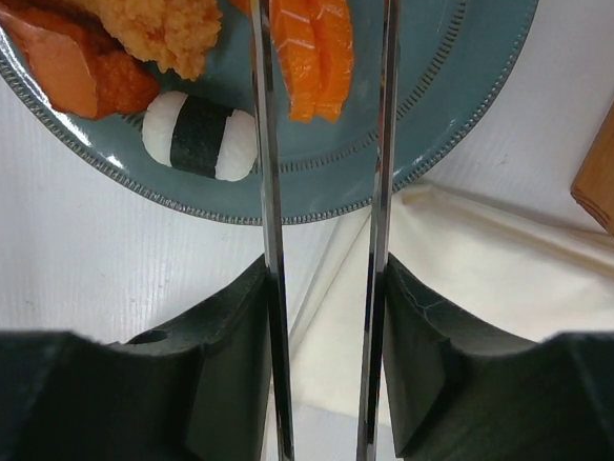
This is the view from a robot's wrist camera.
In standard image coordinates, is the x value of the black-and-white roll greater than half the image width?
A. yes
B. no
B. no
Does dragging the black-and-white roll leftward take it away from the middle of the image?
A. yes
B. no
A. yes
